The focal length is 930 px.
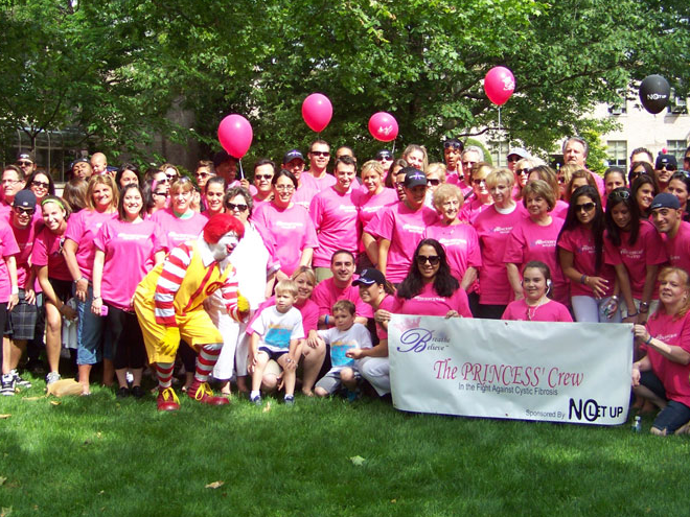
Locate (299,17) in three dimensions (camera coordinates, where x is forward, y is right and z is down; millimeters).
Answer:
(16083, -782, -4173)

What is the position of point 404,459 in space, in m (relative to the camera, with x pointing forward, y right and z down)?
(6.28, 0.40, 1.36)

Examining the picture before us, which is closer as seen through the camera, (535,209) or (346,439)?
(346,439)

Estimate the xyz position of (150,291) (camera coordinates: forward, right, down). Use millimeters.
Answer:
(7902, -1632, 280)

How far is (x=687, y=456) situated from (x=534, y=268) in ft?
6.44

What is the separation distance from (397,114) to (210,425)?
16332 mm

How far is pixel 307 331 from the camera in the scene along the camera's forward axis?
338 inches

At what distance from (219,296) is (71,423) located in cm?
160

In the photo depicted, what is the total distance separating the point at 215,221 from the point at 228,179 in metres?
4.19

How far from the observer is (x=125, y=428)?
23.7 feet

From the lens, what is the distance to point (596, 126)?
2886 cm

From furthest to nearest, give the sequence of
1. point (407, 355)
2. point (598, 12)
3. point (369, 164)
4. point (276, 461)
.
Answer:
point (598, 12) → point (369, 164) → point (407, 355) → point (276, 461)

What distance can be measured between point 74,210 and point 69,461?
12.1 feet

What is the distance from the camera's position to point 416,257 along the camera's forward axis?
7885mm

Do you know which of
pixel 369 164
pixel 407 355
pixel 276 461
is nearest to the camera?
pixel 276 461

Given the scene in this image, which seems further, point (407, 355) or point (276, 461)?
point (407, 355)

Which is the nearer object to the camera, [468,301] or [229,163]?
[468,301]

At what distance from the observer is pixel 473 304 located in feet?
28.8

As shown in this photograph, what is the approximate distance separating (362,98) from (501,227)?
1455 centimetres

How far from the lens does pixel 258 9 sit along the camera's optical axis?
52.1 ft

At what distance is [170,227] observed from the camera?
8.69 metres

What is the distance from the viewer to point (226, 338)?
828 cm

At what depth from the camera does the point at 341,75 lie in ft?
57.9
